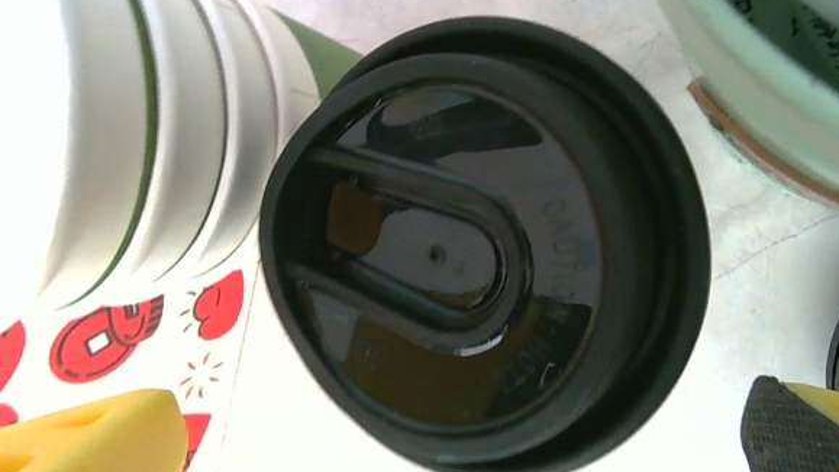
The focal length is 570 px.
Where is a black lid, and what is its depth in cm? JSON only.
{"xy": [484, 232], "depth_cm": 9.7}
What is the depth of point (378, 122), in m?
0.10
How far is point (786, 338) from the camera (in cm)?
18.2
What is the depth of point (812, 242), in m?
0.18
